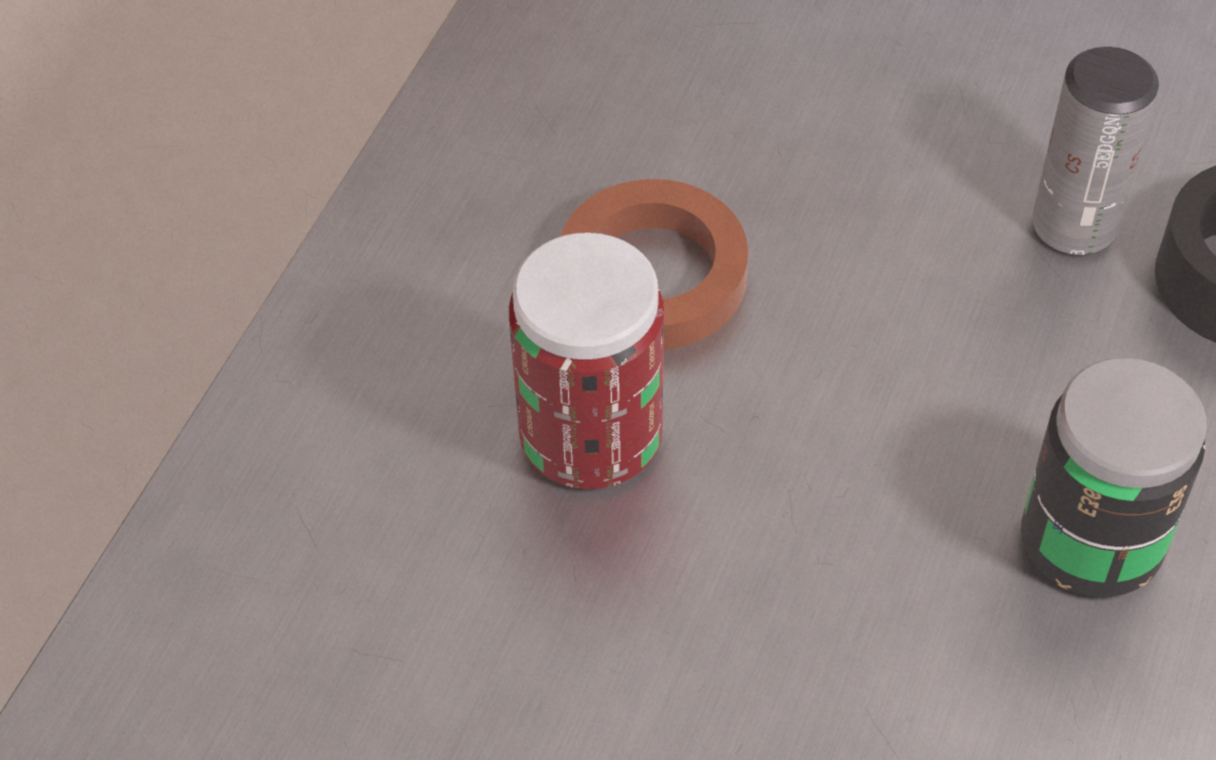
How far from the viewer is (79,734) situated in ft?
3.579

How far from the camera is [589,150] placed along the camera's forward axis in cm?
133.0

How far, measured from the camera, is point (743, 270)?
4.064ft

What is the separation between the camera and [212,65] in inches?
89.13

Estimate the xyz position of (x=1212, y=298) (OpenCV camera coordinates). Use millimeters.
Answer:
(354, -48, 1206)

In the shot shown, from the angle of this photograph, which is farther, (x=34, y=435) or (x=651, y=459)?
(x=34, y=435)

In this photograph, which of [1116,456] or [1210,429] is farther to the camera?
[1210,429]

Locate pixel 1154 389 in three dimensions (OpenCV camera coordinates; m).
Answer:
(0.281, 0.005, 1.061)

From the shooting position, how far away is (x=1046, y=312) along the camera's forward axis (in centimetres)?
124.7

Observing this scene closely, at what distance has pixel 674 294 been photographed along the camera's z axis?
1.259 metres

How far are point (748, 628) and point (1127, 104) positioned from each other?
365 mm

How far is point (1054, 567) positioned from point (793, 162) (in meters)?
0.338

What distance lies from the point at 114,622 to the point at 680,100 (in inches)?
19.77

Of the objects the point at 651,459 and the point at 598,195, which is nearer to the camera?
the point at 651,459

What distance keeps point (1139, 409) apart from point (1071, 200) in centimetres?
21.6

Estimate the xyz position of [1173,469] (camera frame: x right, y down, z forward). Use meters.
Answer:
(0.284, 0.045, 1.034)

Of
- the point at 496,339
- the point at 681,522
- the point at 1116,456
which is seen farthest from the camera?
the point at 496,339

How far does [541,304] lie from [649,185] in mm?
223

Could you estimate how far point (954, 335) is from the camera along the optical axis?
4.060 feet

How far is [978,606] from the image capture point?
1128 mm

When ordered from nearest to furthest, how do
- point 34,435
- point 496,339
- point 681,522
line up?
point 681,522
point 496,339
point 34,435

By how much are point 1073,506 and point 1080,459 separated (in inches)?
1.40

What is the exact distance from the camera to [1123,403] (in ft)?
3.465
